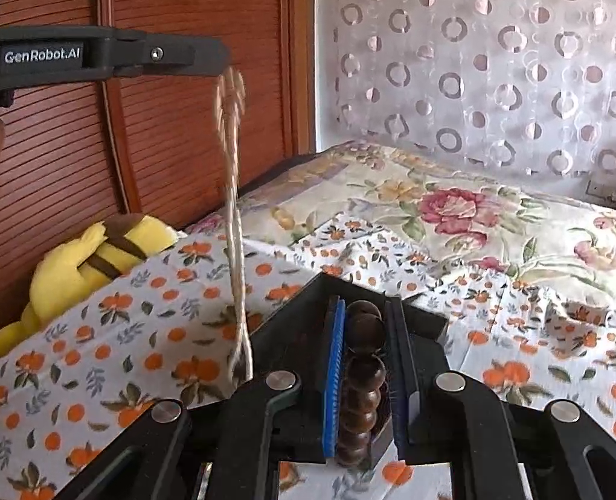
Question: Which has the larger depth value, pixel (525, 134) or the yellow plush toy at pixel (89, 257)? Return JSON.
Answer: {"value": "pixel (525, 134)"}

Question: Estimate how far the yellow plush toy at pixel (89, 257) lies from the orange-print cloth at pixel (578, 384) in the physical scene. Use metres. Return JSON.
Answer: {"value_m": 0.755}

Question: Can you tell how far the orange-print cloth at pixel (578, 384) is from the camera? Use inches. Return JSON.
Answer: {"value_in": 10.0}

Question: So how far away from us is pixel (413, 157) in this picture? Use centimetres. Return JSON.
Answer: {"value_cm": 142.6}

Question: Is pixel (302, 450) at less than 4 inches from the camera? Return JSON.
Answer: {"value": true}

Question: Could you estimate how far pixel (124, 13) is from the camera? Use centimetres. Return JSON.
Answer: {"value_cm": 70.7}

